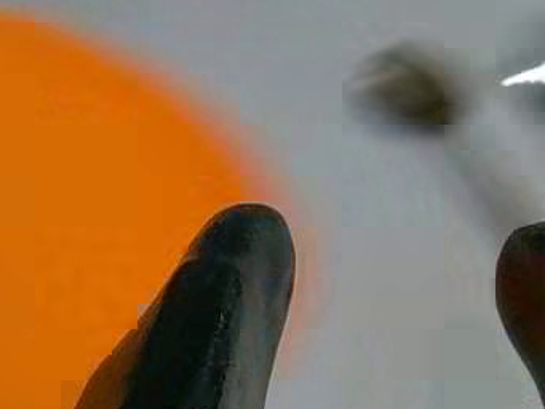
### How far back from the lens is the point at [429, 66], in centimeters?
Somewhere near 30.2 cm.

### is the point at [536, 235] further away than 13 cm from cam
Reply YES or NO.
NO.

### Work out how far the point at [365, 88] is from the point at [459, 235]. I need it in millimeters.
Roughly 100 mm in a straight line.

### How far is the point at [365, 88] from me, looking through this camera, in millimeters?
Approximately 293 mm.

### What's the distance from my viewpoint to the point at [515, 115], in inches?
I'd say 10.5 in.

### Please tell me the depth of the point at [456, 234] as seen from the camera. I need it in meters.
I'd say 0.221 m.

